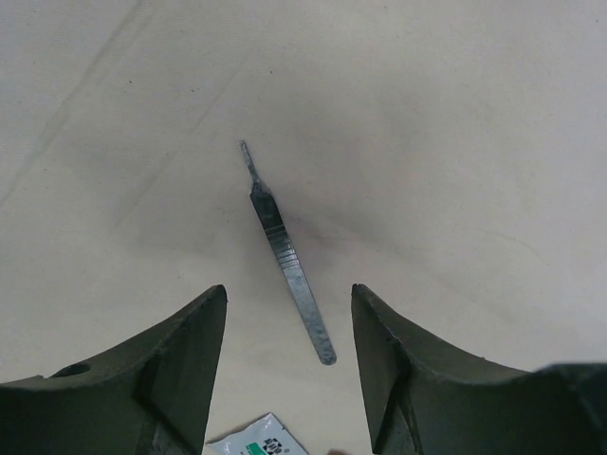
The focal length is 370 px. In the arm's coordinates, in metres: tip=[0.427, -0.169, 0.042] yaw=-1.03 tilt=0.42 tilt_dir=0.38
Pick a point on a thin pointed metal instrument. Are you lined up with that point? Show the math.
Thin pointed metal instrument: at (262, 199)
Spot straight below the gripper: (287, 262)
Gap right in the image ≈ -0.011 m
Gap up in the image ≈ 0.031 m
Image right, in the arm's axes = (cos(yaw), sin(yaw)) = (cos(-1.03), sin(-1.03)) = (0.515, -0.857)
Image up, in the arm's axes = (-sin(yaw), cos(yaw)) = (0.857, 0.515)
Move = gap right × image right + gap up × image up = -0.011 × (0.515, -0.857) + 0.031 × (0.857, 0.515) = (0.021, 0.025) m
Goal = tip + move = (0.427, -0.169) + (0.021, 0.025) = (0.448, -0.144) m
Distance to move = √(0.021² + 0.025²) = 0.033 m
Lined up (within 0.02 m)? 0.033 ≥ 0.02, so no
